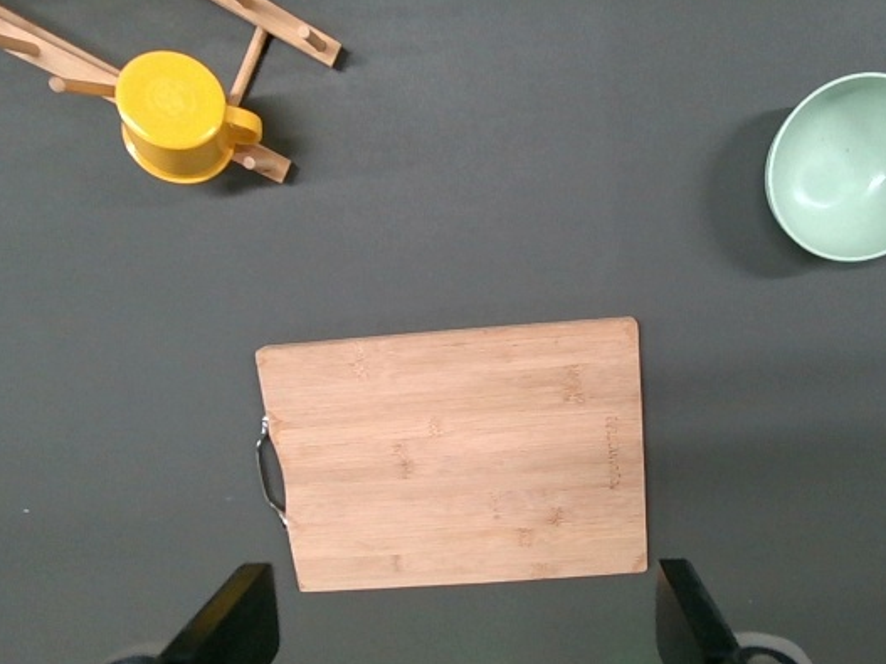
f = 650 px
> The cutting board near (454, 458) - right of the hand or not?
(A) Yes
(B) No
B
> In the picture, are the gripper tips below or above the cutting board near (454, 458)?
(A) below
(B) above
A
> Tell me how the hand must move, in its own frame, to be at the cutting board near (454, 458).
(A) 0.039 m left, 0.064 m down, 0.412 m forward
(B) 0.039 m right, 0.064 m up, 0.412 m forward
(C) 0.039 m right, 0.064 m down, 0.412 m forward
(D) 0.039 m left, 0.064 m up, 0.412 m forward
A
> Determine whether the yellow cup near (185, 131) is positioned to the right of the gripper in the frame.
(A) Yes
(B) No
B
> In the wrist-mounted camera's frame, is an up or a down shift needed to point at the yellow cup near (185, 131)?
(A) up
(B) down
A
